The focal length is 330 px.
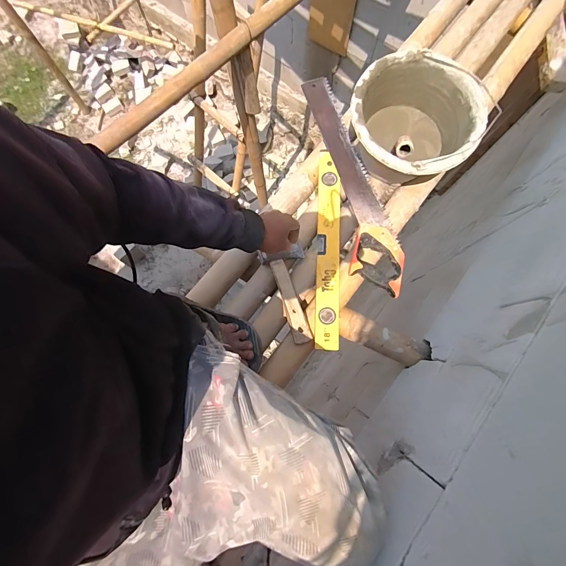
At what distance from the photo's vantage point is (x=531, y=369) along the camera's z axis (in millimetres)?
404

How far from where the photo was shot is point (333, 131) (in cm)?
78.2

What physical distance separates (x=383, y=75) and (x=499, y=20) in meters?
0.50

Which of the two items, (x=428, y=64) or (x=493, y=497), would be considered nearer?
(x=493, y=497)

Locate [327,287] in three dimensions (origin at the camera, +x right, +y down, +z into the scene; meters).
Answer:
(0.097, 0.009, 0.706)

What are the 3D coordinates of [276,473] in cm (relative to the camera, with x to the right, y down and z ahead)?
(-0.7, 21.6, 36.9)

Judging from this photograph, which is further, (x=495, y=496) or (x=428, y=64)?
(x=428, y=64)

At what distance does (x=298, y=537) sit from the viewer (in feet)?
1.23

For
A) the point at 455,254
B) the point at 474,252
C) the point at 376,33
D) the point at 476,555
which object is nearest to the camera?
the point at 476,555

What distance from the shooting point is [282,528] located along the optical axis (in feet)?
1.22

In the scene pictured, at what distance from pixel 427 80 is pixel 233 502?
835 millimetres

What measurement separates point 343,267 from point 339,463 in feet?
1.43

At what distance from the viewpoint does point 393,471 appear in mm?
532

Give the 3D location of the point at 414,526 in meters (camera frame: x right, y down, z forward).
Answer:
(0.163, 0.301, 0.403)

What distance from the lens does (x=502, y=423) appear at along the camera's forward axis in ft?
1.25

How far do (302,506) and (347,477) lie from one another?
6.5 centimetres

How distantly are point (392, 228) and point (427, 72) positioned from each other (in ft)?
1.06

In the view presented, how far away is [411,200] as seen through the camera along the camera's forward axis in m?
0.77

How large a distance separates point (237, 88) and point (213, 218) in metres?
1.10

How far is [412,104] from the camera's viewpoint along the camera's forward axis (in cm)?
74.1

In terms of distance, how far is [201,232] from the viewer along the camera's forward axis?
17.15 inches

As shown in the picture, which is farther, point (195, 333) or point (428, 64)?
point (428, 64)

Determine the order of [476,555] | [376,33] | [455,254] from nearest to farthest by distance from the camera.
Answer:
[476,555] → [455,254] → [376,33]
